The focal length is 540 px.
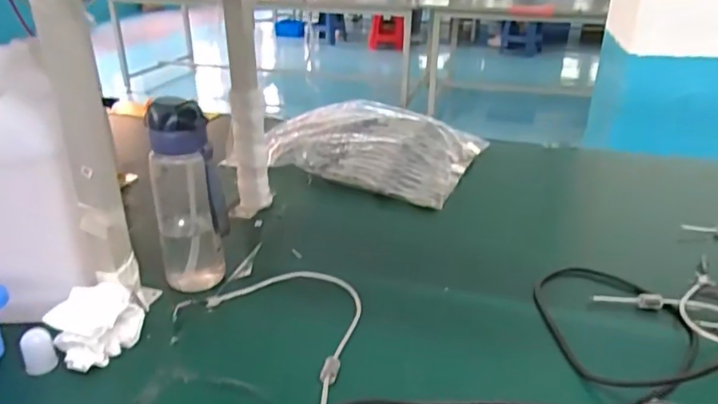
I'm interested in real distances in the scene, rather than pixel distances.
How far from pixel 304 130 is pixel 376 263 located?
509 mm

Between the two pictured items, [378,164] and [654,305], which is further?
[378,164]

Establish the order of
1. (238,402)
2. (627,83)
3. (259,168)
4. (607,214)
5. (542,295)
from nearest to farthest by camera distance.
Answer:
(238,402), (542,295), (259,168), (627,83), (607,214)

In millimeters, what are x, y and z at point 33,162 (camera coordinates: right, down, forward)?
(-347, -42, 576)

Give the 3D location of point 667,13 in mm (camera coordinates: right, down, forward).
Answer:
(900, -550, 1582)

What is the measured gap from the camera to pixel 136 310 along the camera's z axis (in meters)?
0.59

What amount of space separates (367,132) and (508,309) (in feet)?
1.58

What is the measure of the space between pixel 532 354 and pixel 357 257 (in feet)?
0.84

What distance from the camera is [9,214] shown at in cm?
58.7

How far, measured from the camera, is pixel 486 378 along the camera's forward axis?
2.105 ft

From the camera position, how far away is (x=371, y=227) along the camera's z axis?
83.7 centimetres

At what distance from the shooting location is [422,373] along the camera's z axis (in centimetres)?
63.8

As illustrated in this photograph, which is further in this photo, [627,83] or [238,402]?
[627,83]

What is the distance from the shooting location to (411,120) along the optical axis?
3.566 feet

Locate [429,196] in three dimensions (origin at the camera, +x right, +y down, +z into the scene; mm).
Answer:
(116, -10, 889)

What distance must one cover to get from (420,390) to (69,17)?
1.757 feet

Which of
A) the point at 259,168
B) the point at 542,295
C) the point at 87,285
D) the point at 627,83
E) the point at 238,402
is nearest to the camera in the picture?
the point at 238,402

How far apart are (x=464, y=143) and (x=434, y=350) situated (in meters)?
0.53

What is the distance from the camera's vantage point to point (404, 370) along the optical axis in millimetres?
635

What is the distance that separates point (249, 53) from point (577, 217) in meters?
1.66

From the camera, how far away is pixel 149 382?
0.54 meters

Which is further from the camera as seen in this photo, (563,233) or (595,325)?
(563,233)

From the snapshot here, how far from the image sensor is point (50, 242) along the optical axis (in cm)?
62.8
